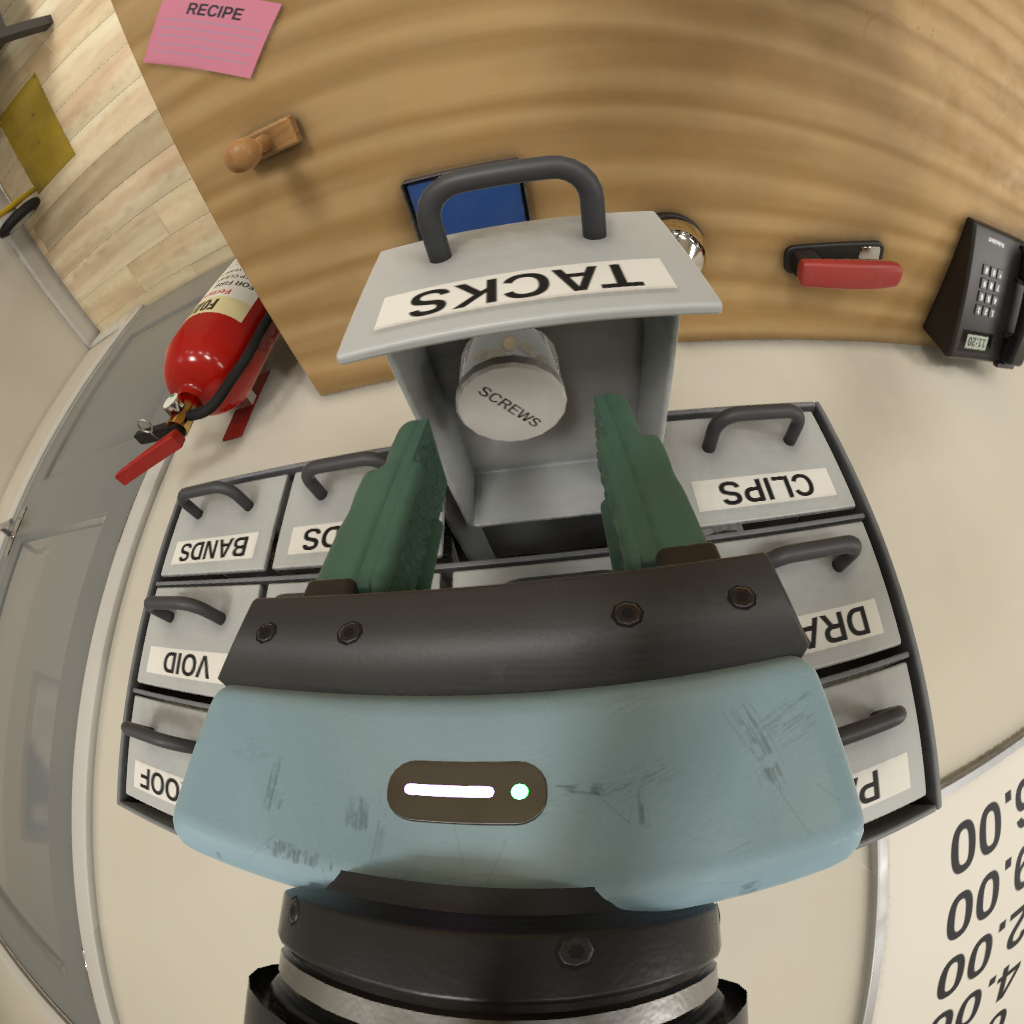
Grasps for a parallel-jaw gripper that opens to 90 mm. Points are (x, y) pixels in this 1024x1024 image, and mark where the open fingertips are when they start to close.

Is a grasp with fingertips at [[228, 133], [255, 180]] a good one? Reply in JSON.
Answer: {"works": true}

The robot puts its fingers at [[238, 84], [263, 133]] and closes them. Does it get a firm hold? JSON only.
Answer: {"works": false, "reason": "finger_hits_object"}

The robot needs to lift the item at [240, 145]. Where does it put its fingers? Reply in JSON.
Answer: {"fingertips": [[240, 126], [264, 173]]}

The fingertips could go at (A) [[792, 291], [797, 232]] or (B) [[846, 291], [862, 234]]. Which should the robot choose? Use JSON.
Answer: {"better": "B", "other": "off_balance"}

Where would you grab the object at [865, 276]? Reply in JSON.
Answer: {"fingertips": [[837, 292], [840, 234]]}

